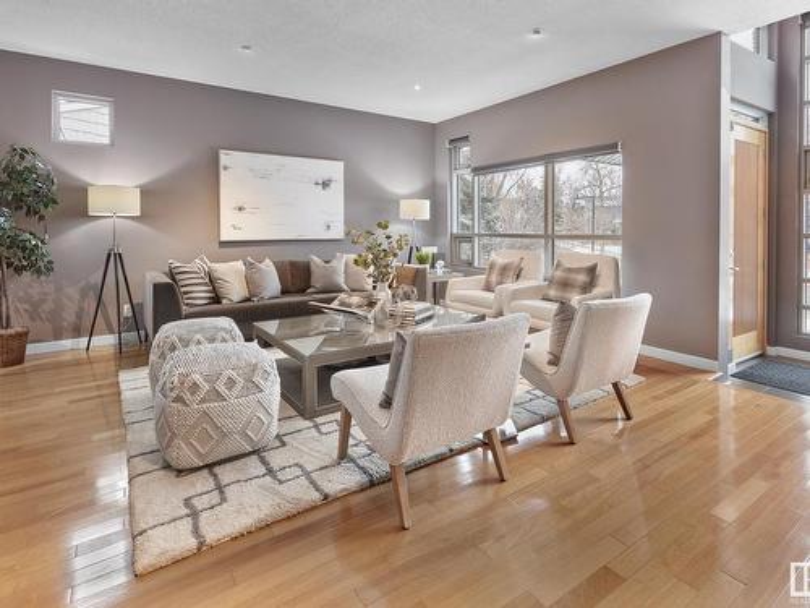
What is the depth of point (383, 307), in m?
3.502
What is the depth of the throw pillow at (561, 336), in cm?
249.8
